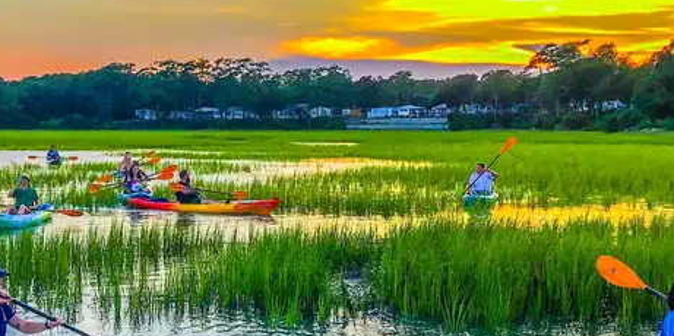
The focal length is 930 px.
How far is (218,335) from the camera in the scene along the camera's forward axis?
10010 millimetres

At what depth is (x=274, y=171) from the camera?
35626 mm

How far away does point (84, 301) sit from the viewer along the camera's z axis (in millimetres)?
11414

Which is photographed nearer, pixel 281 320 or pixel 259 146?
pixel 281 320

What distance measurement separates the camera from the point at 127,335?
9.96 metres

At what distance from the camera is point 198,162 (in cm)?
4103

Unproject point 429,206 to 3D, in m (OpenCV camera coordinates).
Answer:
(2.14, 0.91, 22.48)

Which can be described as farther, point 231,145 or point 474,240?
point 231,145

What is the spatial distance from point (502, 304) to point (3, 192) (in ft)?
62.7

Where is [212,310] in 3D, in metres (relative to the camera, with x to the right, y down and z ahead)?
(-1.49, 1.71, 11.07)

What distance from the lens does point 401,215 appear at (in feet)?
69.0

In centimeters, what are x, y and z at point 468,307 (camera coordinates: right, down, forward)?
(148, 160, 1101)

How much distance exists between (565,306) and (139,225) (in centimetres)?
1011

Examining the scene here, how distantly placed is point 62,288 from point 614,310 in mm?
6753

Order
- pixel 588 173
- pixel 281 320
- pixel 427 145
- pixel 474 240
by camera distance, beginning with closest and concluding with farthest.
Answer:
pixel 281 320, pixel 474 240, pixel 588 173, pixel 427 145

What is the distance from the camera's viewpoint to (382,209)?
2177cm

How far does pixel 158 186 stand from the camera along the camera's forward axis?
29.3 meters

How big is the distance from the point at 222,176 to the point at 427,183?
759 centimetres

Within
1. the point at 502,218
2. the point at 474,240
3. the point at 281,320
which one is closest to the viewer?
the point at 281,320

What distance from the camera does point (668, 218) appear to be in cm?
1960

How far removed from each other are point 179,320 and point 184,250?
15.4 feet

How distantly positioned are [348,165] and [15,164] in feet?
48.0

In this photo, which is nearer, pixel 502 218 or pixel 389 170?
pixel 502 218
